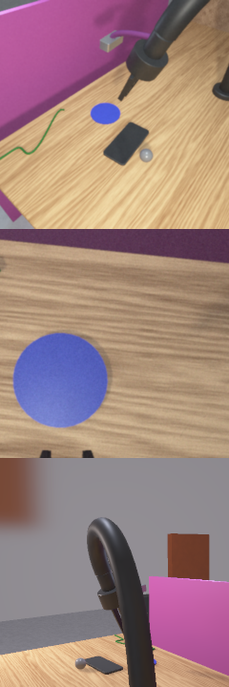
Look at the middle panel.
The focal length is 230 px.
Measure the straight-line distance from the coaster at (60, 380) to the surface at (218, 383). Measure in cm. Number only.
16.8
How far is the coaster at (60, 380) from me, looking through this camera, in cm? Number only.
22.8
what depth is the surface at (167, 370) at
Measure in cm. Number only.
26.0
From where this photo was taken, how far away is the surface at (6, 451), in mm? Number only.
203
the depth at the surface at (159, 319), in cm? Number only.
27.0
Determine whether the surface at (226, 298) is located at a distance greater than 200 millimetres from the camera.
Yes
